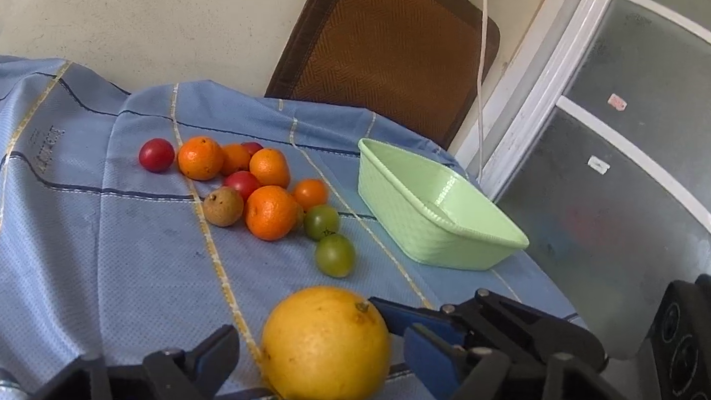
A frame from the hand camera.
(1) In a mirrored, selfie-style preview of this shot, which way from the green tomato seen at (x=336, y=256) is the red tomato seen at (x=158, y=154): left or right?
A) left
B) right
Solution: B
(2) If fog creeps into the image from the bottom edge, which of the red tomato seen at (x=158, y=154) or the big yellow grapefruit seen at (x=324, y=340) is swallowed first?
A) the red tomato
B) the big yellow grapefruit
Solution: B
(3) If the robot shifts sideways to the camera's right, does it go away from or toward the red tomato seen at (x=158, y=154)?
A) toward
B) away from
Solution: B
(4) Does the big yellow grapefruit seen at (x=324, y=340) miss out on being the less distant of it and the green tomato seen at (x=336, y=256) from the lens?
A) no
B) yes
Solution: A
